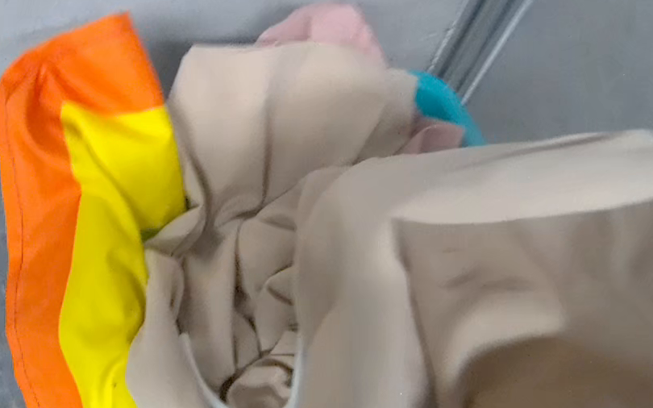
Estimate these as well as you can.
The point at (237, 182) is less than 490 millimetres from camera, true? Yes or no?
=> Yes
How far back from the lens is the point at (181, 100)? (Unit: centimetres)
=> 30.1 centimetres
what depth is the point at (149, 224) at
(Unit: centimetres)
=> 29.4 centimetres
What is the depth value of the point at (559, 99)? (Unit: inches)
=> 19.7 inches
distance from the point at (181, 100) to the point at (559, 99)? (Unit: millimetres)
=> 335 millimetres
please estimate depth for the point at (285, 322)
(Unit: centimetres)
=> 27.7 centimetres
